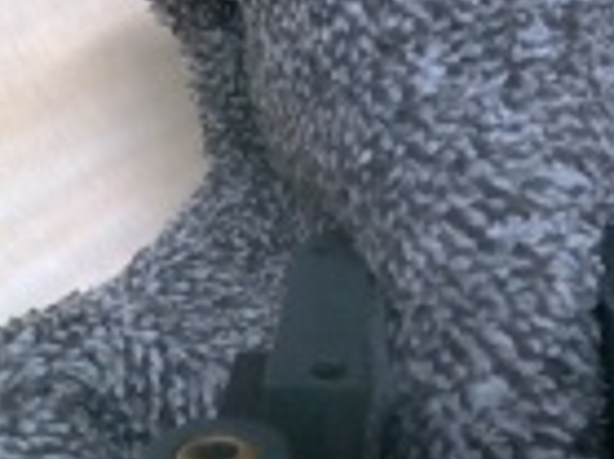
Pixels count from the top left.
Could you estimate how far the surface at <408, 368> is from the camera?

Roughly 80mm.

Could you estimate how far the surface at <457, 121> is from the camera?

Roughly 84mm.

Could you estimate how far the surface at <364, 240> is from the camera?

Roughly 88mm.

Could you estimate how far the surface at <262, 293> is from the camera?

Roughly 98mm.

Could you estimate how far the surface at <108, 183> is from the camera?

Roughly 146mm.

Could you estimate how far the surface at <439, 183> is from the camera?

Roughly 83mm.

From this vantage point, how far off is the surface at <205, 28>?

Roughly 104mm.

